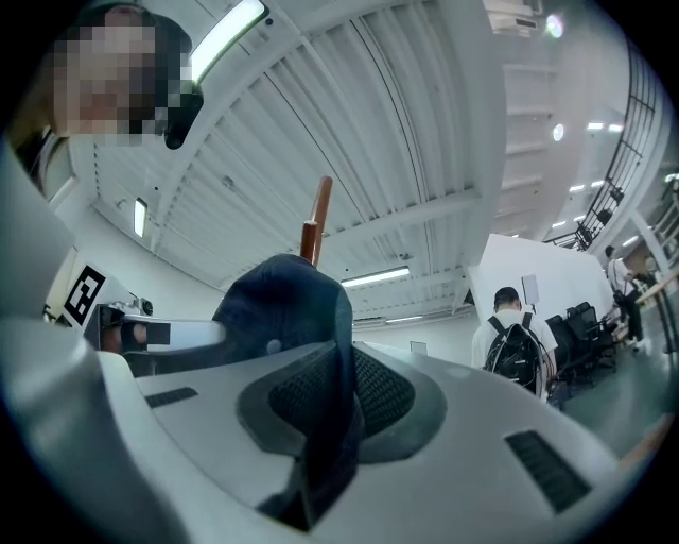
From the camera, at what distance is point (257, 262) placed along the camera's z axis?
9.867 feet

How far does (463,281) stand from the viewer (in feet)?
9.694

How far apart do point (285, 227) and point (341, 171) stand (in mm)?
1134

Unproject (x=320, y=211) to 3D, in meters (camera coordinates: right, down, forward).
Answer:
(-0.039, -0.113, 0.314)

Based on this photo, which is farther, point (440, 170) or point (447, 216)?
point (447, 216)

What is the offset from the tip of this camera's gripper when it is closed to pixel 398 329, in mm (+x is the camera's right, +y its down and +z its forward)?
(2251, 2366, 5639)

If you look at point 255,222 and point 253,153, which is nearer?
point 253,153

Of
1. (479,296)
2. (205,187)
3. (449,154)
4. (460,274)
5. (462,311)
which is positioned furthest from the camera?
(462,311)

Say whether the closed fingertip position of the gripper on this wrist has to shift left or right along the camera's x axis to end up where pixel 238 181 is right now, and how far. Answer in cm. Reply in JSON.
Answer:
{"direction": "left", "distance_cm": 117.6}

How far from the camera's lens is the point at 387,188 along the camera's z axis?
148.3 cm

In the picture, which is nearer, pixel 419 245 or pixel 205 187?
pixel 205 187

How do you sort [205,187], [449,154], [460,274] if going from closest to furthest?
[449,154] < [205,187] < [460,274]

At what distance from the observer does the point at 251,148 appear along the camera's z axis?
1239mm

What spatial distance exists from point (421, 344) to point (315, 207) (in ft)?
16.170

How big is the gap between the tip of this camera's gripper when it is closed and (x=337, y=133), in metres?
1.623

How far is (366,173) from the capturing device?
4.870 feet

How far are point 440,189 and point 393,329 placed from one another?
18.051 ft

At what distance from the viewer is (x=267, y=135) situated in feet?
3.781

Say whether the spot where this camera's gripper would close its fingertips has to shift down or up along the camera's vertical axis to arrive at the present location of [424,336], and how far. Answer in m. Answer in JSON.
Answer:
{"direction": "down", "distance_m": 2.480}

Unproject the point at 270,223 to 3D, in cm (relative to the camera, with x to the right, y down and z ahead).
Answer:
(-99.7, -61.9, 211.9)

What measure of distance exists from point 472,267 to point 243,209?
3846 millimetres

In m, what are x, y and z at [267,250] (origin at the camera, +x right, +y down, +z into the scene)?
(-1.264, -0.299, 2.641)

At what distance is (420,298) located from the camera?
4.202 meters

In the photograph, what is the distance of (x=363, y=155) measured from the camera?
132.8 cm

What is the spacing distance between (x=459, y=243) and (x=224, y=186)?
3492mm

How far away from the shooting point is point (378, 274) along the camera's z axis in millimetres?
2538

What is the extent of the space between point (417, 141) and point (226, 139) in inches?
72.15
